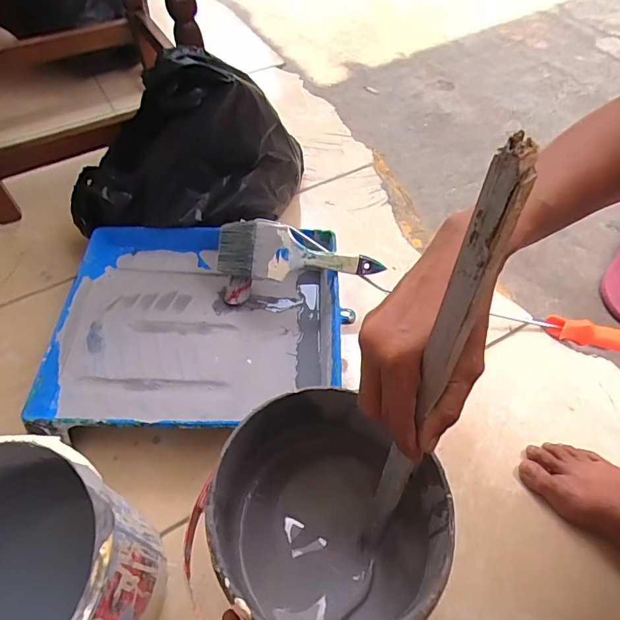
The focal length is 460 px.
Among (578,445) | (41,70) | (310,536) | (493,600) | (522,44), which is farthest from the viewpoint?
(522,44)

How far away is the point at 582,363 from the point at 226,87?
0.579 metres

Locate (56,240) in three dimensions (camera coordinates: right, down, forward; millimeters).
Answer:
(-406, -112, 737)

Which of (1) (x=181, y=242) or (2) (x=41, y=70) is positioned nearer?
(1) (x=181, y=242)

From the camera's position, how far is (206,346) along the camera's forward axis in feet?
1.928

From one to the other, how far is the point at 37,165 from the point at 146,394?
0.436 metres

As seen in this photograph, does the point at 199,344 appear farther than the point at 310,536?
Yes

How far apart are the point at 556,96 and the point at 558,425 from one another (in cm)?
115.1

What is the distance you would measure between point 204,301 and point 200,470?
0.723ft

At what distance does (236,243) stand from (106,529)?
35.2 cm

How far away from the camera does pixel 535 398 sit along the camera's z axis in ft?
1.930

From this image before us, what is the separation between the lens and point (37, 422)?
1.598 ft

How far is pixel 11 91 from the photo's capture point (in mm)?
927

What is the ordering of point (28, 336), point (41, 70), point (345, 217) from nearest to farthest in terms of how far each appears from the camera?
point (28, 336), point (345, 217), point (41, 70)

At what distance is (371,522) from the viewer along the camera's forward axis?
411 mm

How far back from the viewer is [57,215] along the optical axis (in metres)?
0.761

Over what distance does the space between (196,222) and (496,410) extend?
18.37 inches

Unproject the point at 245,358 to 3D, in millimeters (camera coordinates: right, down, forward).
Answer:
(-83, 62, 590)

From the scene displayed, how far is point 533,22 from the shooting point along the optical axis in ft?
5.575

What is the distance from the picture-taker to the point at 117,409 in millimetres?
525

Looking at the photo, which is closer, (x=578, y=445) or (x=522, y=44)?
(x=578, y=445)

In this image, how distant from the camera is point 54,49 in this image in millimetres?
894

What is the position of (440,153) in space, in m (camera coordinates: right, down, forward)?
(0.309, -0.371, 1.091)
